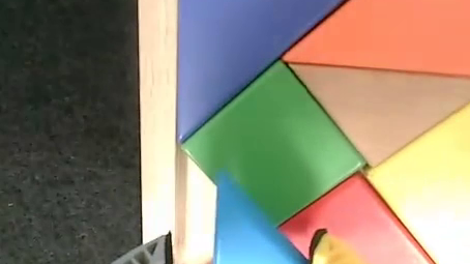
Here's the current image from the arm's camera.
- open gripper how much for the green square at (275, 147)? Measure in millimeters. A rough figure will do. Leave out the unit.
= 30
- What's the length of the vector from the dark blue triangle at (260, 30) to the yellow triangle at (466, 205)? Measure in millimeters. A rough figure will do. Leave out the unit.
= 73
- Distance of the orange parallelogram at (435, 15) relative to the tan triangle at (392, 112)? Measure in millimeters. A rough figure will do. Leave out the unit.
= 25
